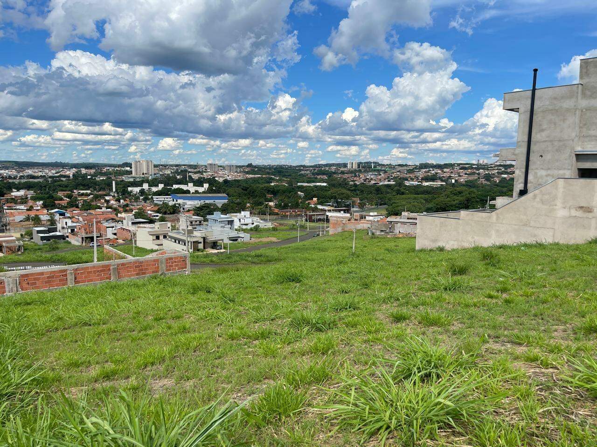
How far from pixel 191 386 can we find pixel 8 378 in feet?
4.87

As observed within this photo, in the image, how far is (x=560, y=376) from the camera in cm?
289

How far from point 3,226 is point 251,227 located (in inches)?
1683

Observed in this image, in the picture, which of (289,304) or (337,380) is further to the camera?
(289,304)

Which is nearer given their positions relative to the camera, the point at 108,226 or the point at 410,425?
the point at 410,425

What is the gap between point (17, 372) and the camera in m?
3.28

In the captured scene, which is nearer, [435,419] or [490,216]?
[435,419]

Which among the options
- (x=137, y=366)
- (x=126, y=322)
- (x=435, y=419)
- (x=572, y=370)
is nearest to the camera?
(x=435, y=419)

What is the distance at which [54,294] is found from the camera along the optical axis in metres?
8.62

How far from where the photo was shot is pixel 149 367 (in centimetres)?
392

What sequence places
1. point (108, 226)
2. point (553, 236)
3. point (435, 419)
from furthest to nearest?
point (108, 226), point (553, 236), point (435, 419)

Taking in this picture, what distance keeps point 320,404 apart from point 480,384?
1.15 metres

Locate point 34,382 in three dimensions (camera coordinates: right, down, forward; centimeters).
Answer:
(-236, 142, 338)

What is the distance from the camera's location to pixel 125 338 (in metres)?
5.10

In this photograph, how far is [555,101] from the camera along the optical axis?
15586 mm

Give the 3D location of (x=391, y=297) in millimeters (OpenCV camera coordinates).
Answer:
(1488, 1196, 6074)

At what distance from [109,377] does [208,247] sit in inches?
1536

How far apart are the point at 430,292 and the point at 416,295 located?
1.04 feet

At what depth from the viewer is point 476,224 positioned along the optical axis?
15781 millimetres

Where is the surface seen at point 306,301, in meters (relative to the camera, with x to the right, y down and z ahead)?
(0.14, 1.33, 6.49)

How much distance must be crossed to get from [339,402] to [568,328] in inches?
117

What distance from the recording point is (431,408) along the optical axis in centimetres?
245

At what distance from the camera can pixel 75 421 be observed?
2.25 metres
